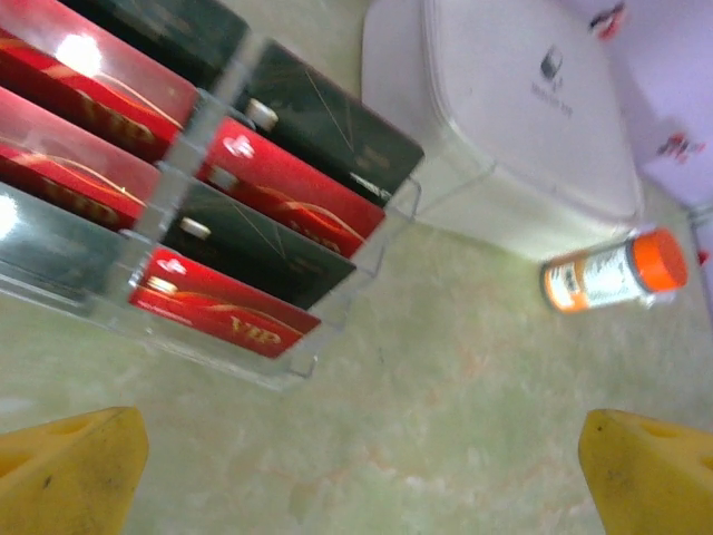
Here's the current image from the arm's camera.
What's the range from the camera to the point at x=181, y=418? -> Around 22.2cm.
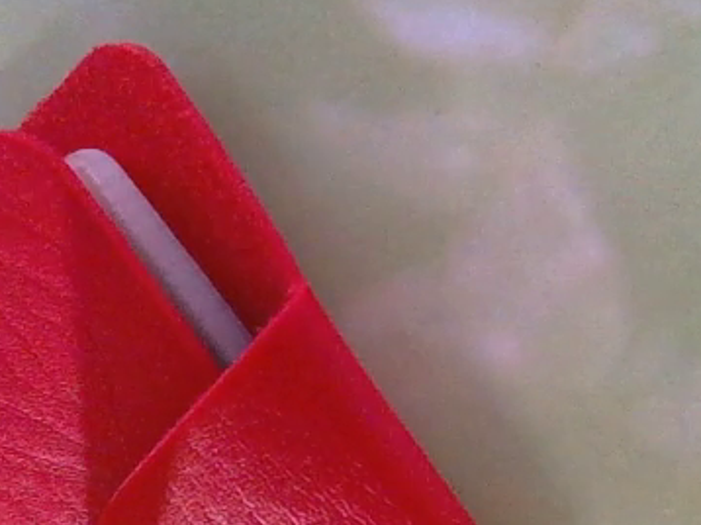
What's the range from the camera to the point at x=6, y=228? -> Around 7.6cm.
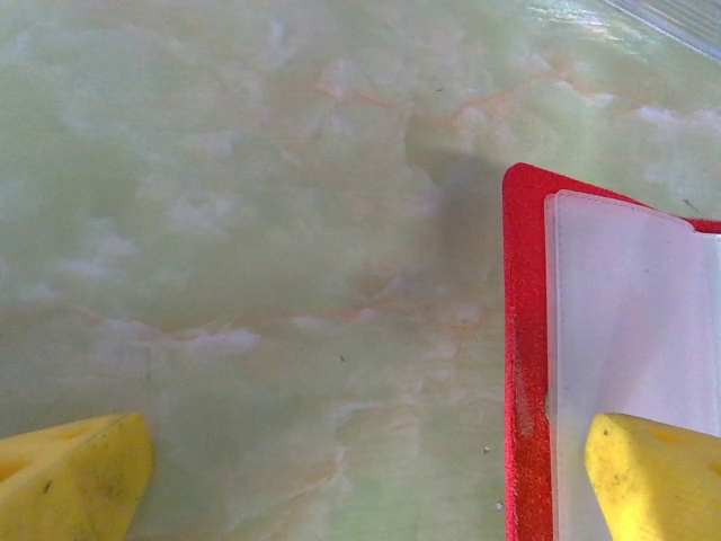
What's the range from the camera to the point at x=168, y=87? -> Around 11.0cm.
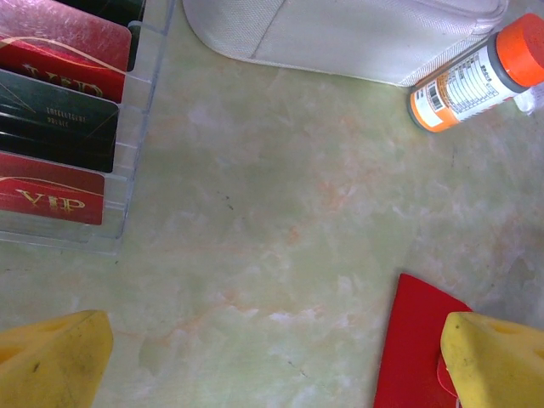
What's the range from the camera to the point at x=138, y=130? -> Around 21.4cm.
